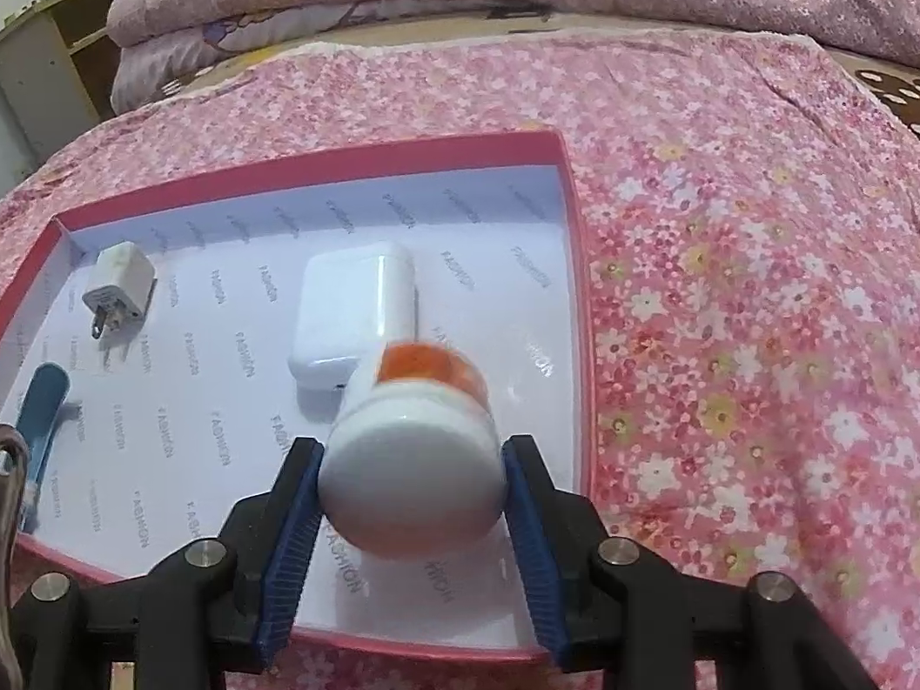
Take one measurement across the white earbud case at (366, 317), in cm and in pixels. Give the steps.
Real size: about 4.0 cm
Edges: (296, 320), (417, 316)
Apparent size = sqrt((417 - 296)^2 + (320 - 316)^2) = 121 px
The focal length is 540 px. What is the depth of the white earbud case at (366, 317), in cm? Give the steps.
Depth = focal length * real size / apparent size = 540 * 4.0 / 121 = 17.9 cm
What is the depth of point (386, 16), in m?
0.60
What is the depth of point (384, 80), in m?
0.39
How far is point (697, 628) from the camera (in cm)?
6.1
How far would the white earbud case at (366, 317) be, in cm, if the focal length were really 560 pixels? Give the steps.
Depth = focal length * real size / apparent size = 560 * 4.0 / 121 = 18.5 cm
